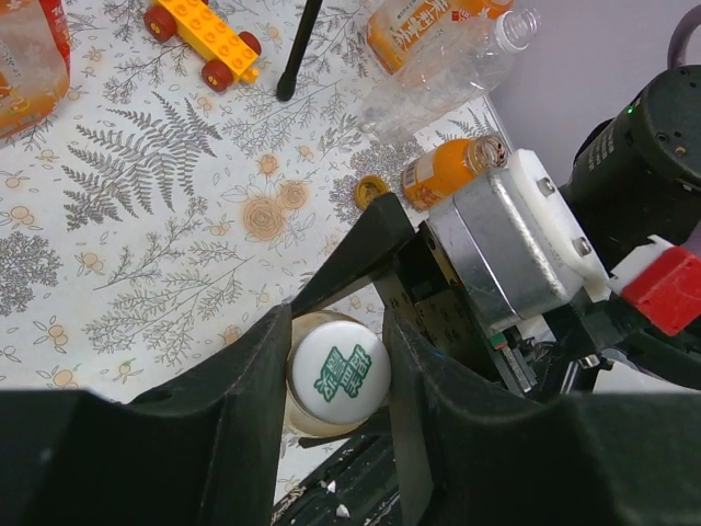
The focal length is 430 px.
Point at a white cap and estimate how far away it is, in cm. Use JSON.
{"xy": [340, 378], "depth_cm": 12.1}
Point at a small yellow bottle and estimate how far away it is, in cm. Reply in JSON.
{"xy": [449, 167], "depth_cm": 43.7}
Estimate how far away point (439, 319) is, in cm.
18.9
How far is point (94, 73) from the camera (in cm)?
36.6
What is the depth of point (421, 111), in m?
0.420
